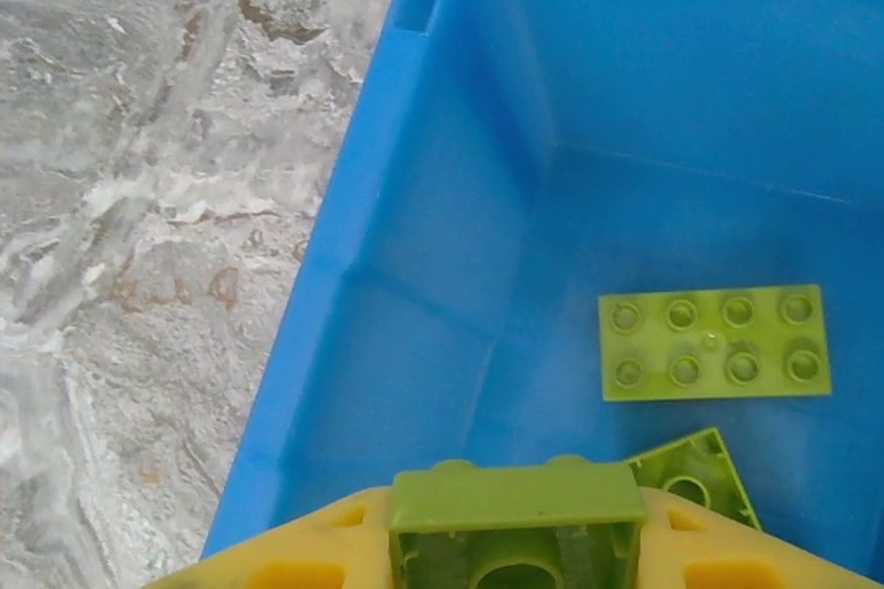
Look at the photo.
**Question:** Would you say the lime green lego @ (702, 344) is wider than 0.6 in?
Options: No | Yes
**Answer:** Yes

